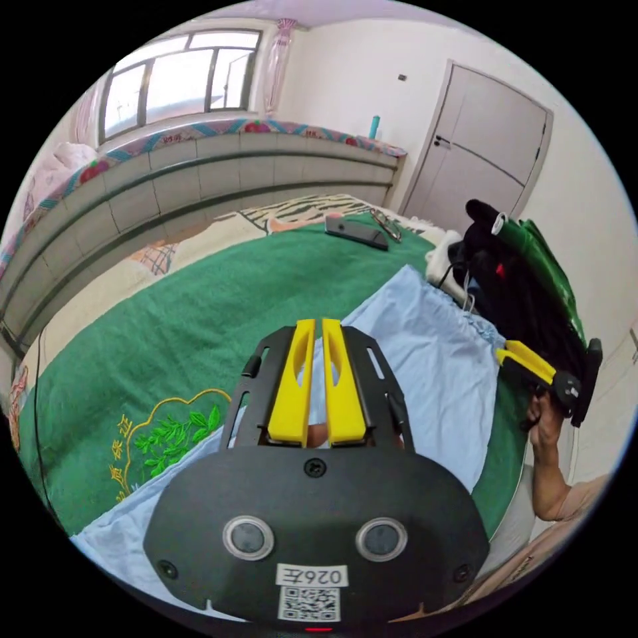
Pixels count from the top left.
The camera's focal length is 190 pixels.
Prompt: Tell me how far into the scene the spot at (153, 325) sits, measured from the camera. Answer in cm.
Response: ~23.5 centimetres

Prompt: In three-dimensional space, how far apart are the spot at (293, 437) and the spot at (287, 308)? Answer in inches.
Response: ~10.3 inches

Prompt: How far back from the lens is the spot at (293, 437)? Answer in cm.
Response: ~6.1 centimetres

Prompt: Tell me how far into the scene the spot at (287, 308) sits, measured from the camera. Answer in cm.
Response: ~30.9 centimetres

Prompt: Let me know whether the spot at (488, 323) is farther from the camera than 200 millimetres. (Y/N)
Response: Y

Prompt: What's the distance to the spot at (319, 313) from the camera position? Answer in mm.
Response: ~312 millimetres

